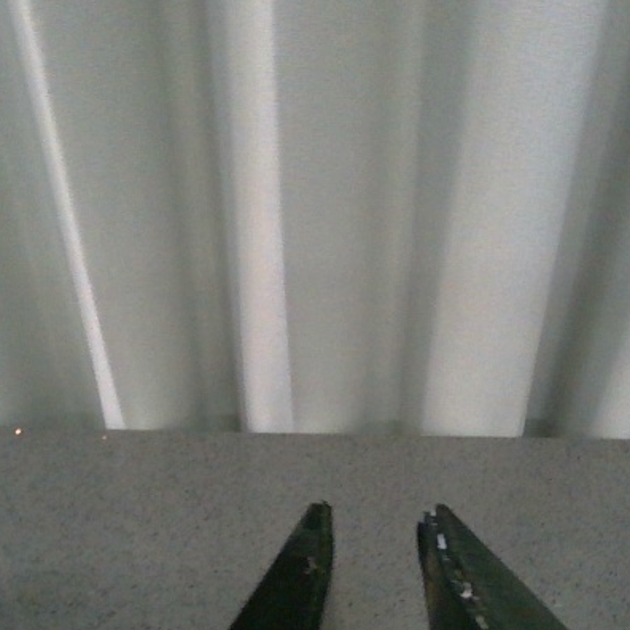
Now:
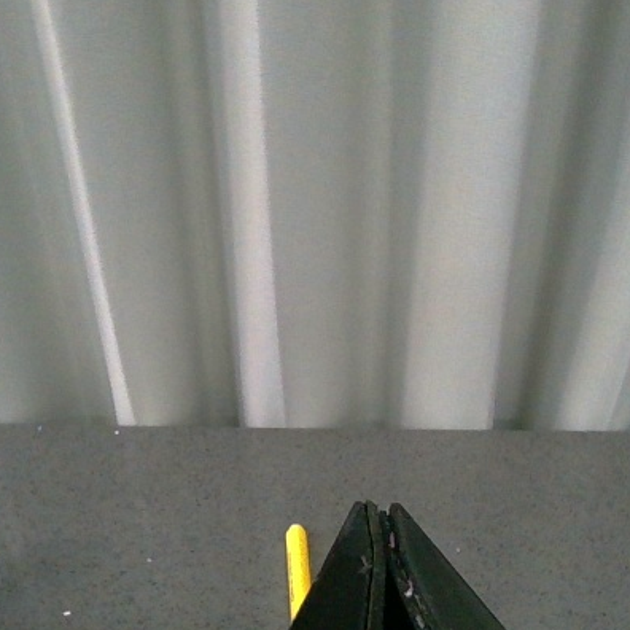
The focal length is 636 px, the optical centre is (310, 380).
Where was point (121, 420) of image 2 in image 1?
[110, 423]
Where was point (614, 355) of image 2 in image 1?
out of view
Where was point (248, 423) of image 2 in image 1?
[252, 428]
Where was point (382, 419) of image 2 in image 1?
[401, 424]
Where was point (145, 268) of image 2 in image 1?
[135, 255]
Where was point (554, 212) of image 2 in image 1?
[604, 195]
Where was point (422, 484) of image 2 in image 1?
[449, 503]
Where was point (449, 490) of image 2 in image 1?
[480, 511]
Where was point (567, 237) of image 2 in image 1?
[617, 225]
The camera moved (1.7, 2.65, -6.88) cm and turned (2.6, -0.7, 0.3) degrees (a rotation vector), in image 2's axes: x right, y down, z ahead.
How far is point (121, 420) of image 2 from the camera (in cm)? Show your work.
In image 1: (110, 423)
Lens distortion: small
Without the rotation = (110, 423) rotated by (-2.6, 0.7, -0.3) degrees = (118, 453)
Disparity in y = 453 - 420 = 33 px
Pixels from centre = 453 - 380 = 73 px
Depth = (focal length × move down - pixels from centre × move ahead) / disparity = (636 × 2.65 - 73 × (-6.88)) / 33 = (1685.4 - (-502.24)) / 33 = 2187.64 / 33 = 66.3 cm
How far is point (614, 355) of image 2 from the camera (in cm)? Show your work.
In image 1: out of view, so can't triangulate
Depth ≈ 58.5 cm
